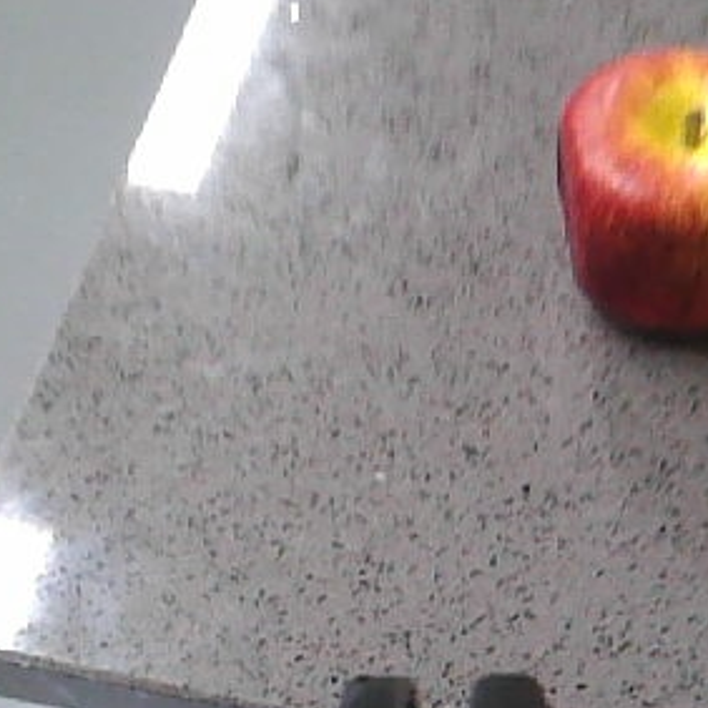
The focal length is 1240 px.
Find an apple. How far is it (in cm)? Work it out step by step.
Position in the image: (681, 177)
Edge pixels: (665, 48), (700, 332)
Apparent size = sqrt((700 - 665)^2 + (332 - 48)^2) = 286 px
True size ≈ 7.8 cm
Distance from the camera = focal length * true size / apparent size = 1240 * 7.8 / 286 = 33.8 cm
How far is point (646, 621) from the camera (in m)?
0.322
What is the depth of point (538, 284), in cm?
37.8
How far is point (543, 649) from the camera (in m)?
0.318
